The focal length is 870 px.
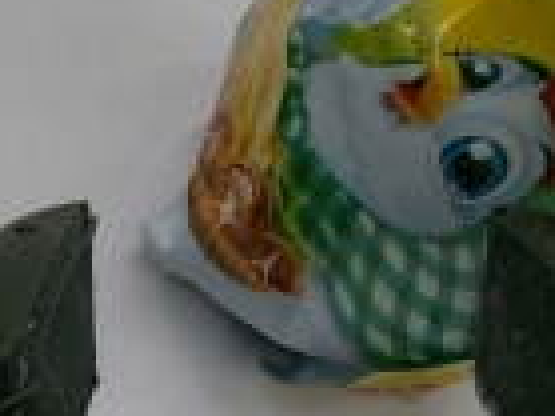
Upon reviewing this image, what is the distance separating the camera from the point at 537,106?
0.131 m

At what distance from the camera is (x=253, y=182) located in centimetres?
15.8

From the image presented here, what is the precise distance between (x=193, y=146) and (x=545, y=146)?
0.338 ft

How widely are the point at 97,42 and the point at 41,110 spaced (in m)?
0.026

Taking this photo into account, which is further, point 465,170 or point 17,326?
point 465,170

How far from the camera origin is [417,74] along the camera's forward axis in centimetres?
13.3

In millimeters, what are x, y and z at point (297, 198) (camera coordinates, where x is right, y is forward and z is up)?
(3, 152, 2)

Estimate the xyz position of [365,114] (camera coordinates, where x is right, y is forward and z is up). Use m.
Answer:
(0.013, 0.140, 0.015)

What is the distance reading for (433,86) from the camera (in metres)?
0.132

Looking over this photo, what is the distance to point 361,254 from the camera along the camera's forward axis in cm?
14.8

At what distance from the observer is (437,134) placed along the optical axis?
0.134m

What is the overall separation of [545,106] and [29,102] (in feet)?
0.396

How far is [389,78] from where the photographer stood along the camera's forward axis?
0.135 m

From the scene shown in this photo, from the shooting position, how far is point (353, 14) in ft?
0.444

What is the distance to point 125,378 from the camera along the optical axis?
6.97 inches

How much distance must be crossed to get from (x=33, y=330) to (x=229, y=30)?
16.8 centimetres

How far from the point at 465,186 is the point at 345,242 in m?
0.025

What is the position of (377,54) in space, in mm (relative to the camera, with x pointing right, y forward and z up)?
(15, 136, 23)
